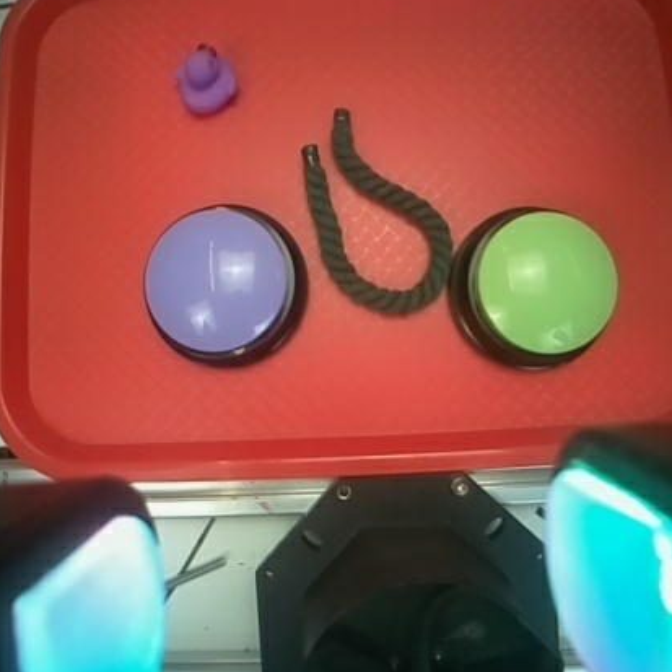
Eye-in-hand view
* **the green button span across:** 7.1 cm
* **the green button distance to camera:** 26.2 cm
